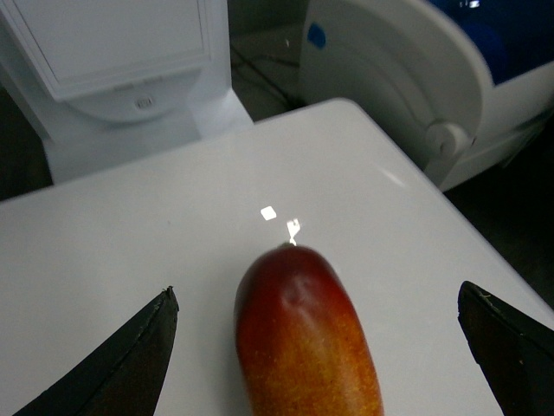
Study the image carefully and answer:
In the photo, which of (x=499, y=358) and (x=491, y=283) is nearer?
(x=499, y=358)

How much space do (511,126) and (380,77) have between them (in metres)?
0.118

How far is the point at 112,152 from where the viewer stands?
11.99 inches

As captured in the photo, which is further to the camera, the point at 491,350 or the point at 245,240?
the point at 245,240

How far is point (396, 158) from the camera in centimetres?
28.8

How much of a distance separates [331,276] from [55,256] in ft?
0.570

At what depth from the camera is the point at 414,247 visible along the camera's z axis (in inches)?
9.63

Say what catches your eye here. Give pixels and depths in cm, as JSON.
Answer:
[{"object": "mango", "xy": [303, 347], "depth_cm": 14.3}]

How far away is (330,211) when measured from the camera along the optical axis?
10.05 inches

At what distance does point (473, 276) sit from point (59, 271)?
0.268 metres

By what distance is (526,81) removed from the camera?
26.8cm

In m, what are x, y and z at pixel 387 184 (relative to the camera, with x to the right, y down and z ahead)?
(0.080, -0.025, 0.273)

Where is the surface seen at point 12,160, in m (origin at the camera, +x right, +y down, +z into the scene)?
(-0.287, -0.058, 0.364)

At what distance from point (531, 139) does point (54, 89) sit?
437 millimetres

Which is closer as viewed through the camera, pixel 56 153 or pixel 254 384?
pixel 254 384

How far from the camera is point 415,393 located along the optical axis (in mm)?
186

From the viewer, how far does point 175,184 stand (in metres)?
0.257

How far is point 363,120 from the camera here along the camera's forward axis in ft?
1.021
